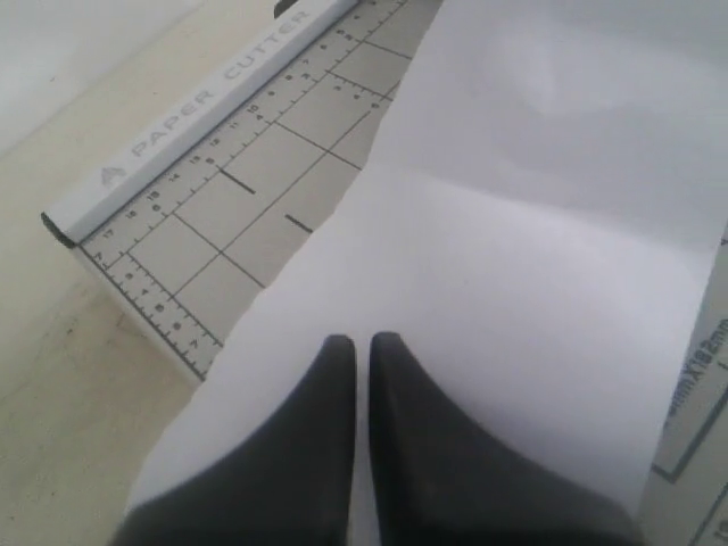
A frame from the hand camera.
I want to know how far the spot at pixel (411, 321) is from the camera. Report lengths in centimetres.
14.9 cm
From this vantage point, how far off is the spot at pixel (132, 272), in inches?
7.3 in
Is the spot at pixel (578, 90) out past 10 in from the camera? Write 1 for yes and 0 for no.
0
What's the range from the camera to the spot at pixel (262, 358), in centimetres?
15.5 cm
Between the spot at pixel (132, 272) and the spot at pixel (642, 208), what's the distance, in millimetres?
158 mm
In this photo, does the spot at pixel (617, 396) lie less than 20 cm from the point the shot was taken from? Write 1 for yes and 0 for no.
1
